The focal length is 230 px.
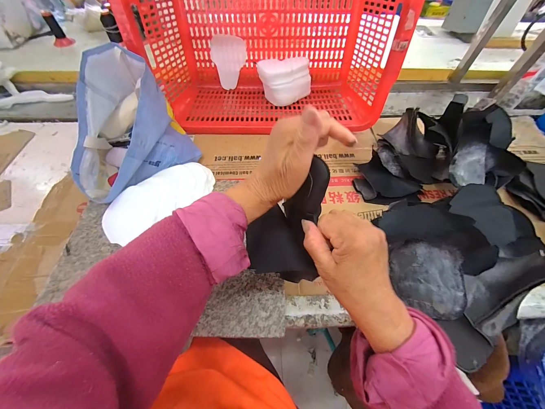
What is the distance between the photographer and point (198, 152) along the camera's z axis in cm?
54.7

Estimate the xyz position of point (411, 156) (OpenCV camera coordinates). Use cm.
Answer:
(33.4, -11.6, 55.3)

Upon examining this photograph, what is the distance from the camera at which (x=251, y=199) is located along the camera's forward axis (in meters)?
0.242

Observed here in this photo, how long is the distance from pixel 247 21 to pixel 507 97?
2.543 feet

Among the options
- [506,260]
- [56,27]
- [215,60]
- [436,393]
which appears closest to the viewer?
[436,393]

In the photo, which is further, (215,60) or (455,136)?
(215,60)

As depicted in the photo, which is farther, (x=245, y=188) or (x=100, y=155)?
(x=100, y=155)

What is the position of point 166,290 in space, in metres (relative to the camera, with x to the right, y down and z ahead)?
(-0.095, 0.077, 0.206)

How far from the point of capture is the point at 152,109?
459mm

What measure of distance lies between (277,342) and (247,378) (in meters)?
0.566

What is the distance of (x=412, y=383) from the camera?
0.190 m

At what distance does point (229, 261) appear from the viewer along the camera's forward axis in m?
0.239

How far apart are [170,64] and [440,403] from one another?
2.579ft

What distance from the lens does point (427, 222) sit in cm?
37.2

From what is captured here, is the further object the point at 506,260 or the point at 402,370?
the point at 506,260

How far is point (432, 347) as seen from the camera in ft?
0.660

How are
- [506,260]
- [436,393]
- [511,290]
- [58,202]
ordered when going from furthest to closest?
[58,202], [506,260], [511,290], [436,393]

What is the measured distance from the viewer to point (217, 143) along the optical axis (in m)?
0.599

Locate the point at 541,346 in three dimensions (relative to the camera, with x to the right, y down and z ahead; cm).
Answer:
(57.2, 30.3, 49.1)

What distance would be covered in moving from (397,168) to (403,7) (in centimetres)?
31.8

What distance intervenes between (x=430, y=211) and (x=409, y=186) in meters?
0.139

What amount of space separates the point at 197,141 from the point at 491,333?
69.4 centimetres

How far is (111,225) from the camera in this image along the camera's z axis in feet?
1.372
